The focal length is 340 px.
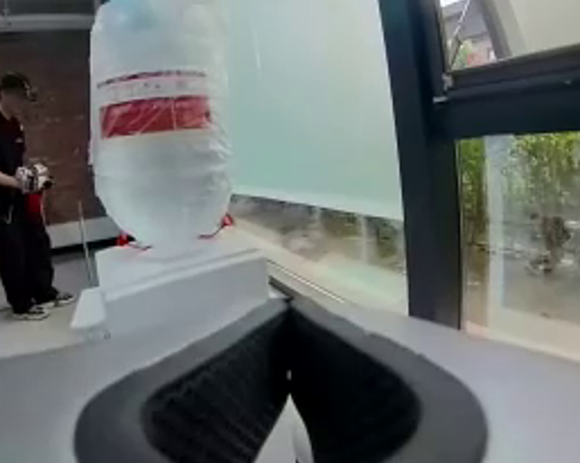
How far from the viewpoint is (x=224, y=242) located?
2.111 feet

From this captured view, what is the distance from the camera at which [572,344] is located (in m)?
0.629

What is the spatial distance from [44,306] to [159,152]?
2.389 meters

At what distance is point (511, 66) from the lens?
18.75 inches

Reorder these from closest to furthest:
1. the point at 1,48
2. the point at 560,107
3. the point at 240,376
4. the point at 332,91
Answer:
the point at 240,376
the point at 560,107
the point at 332,91
the point at 1,48

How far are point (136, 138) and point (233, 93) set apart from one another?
48.38 inches

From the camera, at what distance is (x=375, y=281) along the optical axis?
1124 millimetres

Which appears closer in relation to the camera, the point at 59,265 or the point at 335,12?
the point at 335,12

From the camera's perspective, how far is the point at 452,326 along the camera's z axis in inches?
31.83

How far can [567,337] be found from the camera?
2.081ft

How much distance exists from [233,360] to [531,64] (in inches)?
24.44

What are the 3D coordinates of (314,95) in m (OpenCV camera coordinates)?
(0.085, -0.451, 1.074)

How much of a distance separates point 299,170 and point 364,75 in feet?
1.637

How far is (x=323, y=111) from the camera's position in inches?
41.80

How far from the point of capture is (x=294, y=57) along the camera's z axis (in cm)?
110.8

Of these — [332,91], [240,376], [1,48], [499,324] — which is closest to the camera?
[240,376]

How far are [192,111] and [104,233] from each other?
3646 millimetres

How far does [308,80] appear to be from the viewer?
108.0 cm

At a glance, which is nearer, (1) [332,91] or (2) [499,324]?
(2) [499,324]

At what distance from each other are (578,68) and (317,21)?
801 millimetres

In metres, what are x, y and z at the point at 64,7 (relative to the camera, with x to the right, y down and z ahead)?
(-2.509, -2.261, 2.724)

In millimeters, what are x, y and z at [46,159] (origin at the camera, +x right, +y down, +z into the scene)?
(-2621, -639, 3143)
